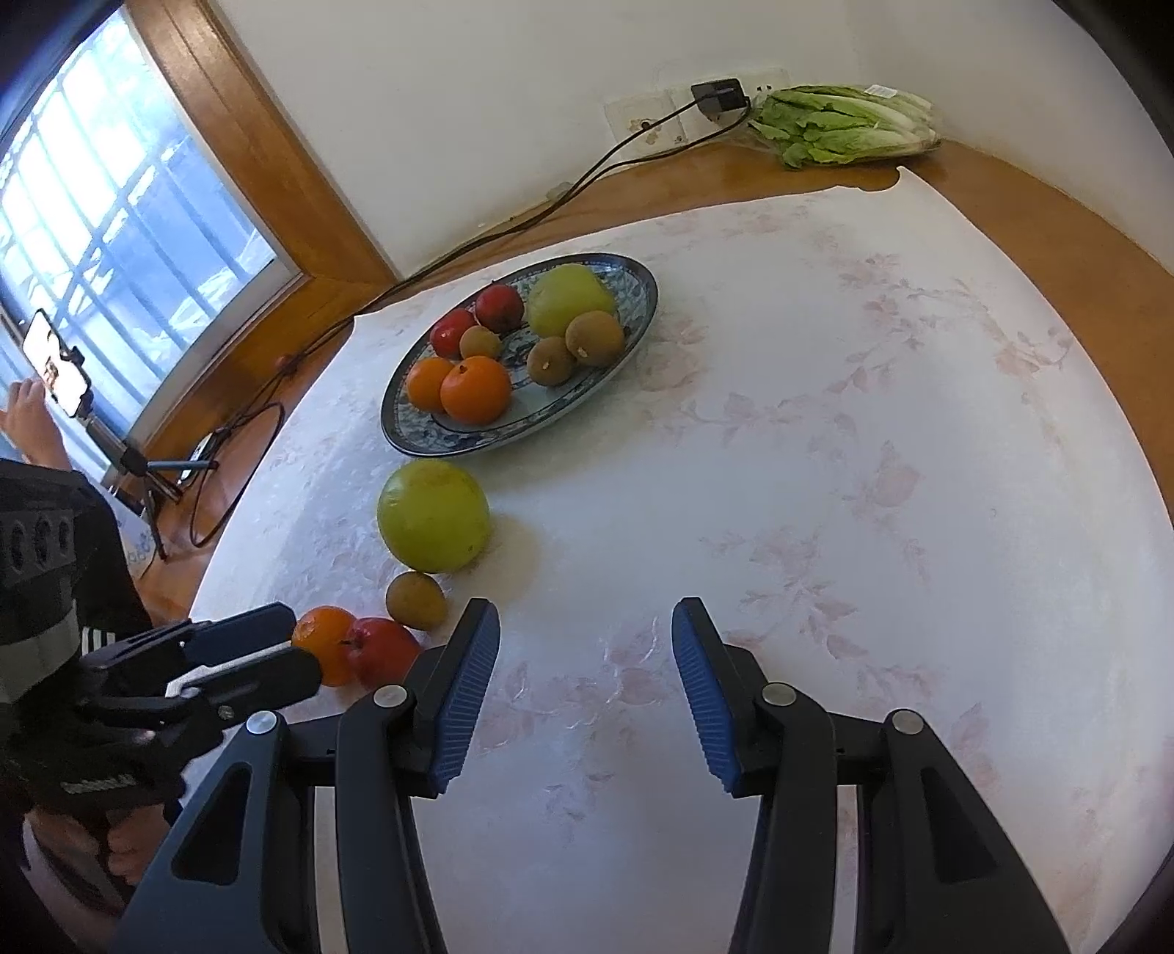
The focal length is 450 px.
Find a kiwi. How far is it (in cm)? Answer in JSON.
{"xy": [548, 362], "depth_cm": 20.8}
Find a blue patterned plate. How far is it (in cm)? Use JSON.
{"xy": [413, 432], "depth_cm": 23.8}
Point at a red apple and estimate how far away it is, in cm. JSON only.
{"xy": [499, 306], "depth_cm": 25.8}
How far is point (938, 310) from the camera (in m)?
0.155
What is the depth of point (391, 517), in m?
0.160
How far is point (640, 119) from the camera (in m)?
0.418
